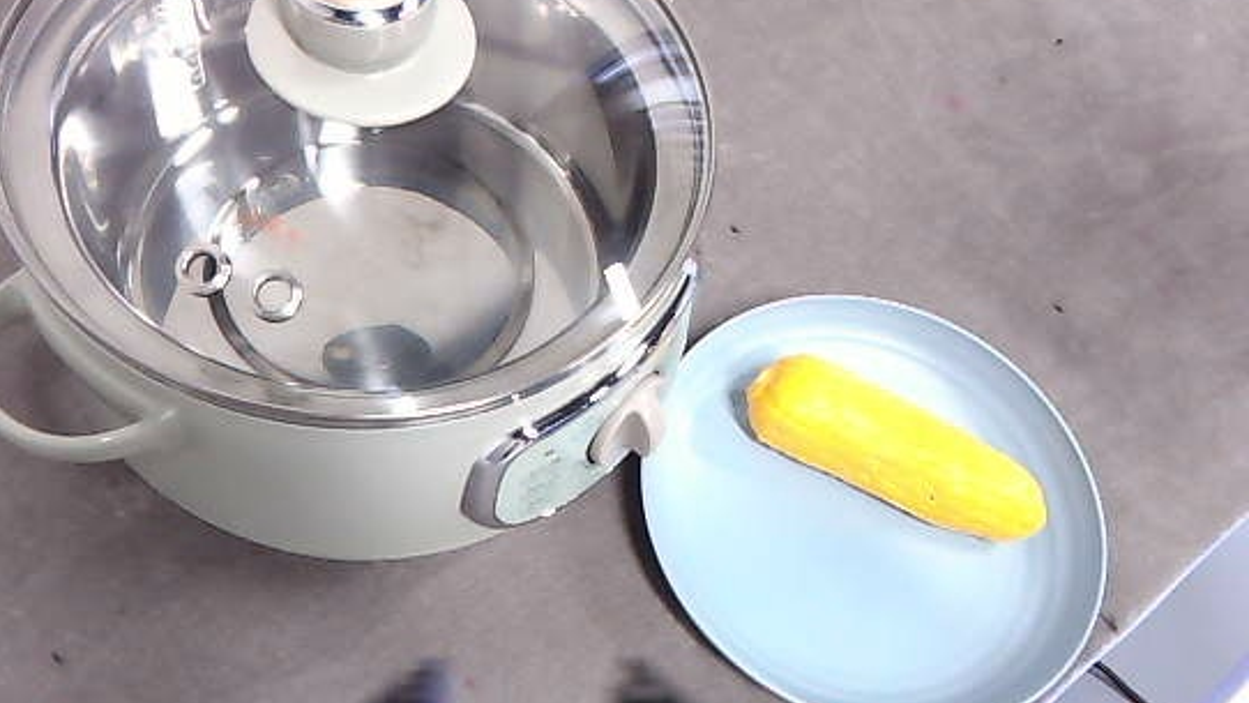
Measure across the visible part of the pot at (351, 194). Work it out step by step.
Real size ≈ 21.4 cm
Edges: (12, 244), (692, 244)
Apparent size = 692 − 12 = 680 px
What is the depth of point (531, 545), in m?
0.444
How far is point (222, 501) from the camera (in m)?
0.371
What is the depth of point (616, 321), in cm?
33.3
